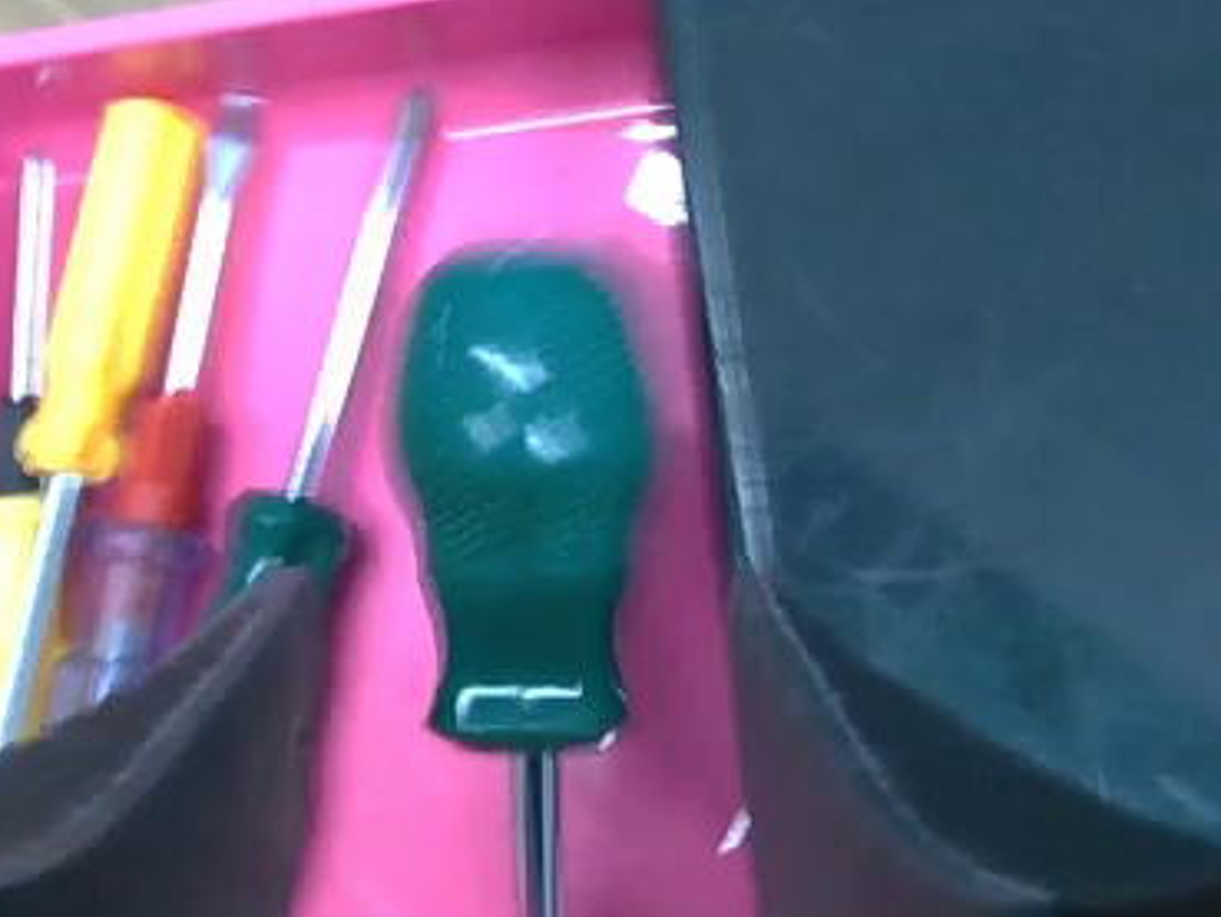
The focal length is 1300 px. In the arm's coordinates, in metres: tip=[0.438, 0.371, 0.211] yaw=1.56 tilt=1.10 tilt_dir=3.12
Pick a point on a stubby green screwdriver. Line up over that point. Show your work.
Stubby green screwdriver: at (524, 498)
Going straight down, the gripper lands at: (528, 613)
Error right in the image ≈ 0.000 m
Error up in the image ≈ 0.014 m
Image right, in the arm's axes = (cos(yaw), sin(yaw)) = (cos(1.56), sin(1.56)) = (0.011, 1.000)
Image up, in the arm's axes = (-sin(yaw), cos(yaw)) = (-1.000, 0.011)
Move = error right × image right + error up × image up = 0.000 × (0.011, 1.000) + 0.014 × (-1.000, 0.011) = (-0.014, 0.000) m
New position = tip + move = (0.438, 0.371) + (-0.014, 0.000) = (0.424, 0.371) m
Length of the move = √((-0.014)² + 0.000²) = 0.014 m
Lined up before moving (within 0.02 m)? 0.014 < 0.02, so yes
